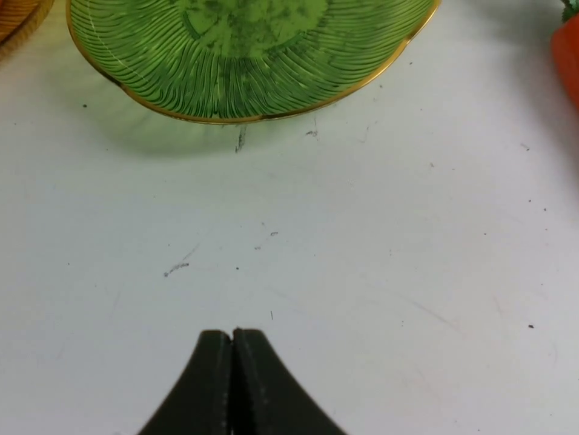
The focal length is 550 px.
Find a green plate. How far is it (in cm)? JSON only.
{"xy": [217, 61], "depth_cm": 37.9}
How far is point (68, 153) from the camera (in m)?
0.381
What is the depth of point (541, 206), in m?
0.311
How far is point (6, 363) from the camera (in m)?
0.341
